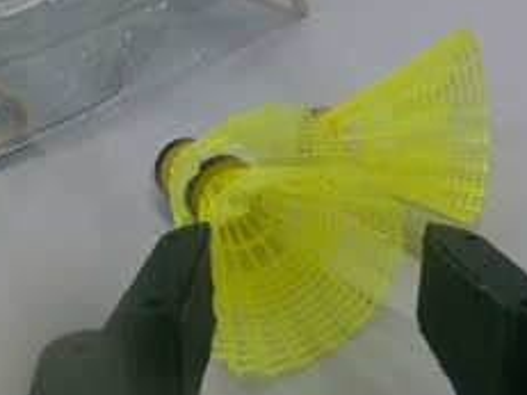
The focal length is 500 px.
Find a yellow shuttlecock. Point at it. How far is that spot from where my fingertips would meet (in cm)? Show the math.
Where the fingertips would meet: at (312, 268), depth ≈ 11.2 cm
Yellow shuttlecock: at (304, 224), depth ≈ 16.8 cm
Forward = object depth - fingertip depth = 16.8 - 11.2 = 5.6 cm
Right of the fingertips ≈ 0.2 cm
Down from the fingertips ≈ -1.0 cm
Straight-line distance = √(forward² + right² + down²) = √(5.6² + 0.2² + (-1.0)²) = 5.7 cm
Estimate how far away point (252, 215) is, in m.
0.170
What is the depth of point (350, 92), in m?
0.244
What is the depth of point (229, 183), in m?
0.155
